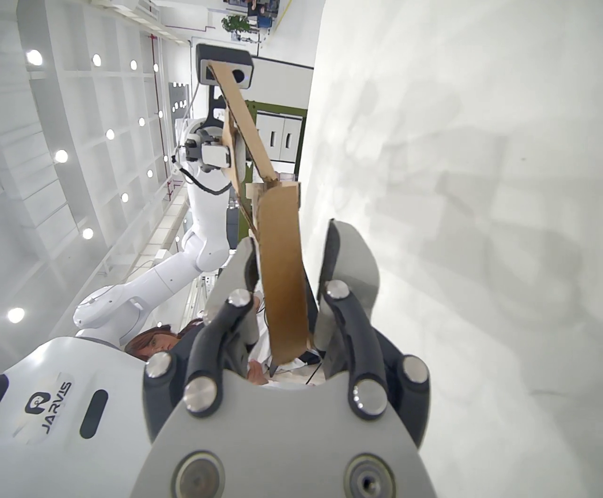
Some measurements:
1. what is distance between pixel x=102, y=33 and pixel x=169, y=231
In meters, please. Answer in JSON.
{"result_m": 4.631}
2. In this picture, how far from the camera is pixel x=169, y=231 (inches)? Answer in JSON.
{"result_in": 248.0}
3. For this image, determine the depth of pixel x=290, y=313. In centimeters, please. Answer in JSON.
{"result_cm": 11.0}
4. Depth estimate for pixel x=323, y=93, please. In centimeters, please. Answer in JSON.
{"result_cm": 46.7}
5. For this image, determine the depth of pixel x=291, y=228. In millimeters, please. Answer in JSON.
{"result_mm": 104}
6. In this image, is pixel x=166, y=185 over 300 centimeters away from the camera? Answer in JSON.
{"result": true}
